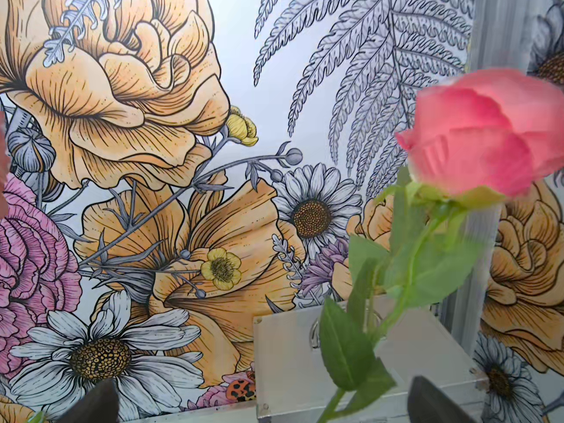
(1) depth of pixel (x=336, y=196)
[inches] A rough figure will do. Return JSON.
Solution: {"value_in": 16}
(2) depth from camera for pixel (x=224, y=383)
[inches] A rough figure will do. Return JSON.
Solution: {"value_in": 19}
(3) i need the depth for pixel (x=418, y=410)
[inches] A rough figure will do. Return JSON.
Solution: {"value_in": 3}
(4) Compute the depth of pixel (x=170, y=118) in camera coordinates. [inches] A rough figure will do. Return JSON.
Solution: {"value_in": 13}
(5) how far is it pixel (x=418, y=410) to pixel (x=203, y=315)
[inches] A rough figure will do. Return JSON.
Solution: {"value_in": 16}
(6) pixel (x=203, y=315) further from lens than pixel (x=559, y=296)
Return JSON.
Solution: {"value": true}
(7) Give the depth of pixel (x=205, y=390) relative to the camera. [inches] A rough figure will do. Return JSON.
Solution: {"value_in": 20}
